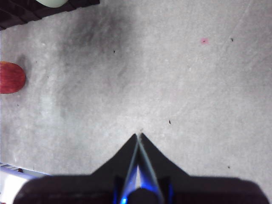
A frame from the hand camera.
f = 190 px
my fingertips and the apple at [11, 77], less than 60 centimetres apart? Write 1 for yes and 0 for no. 1
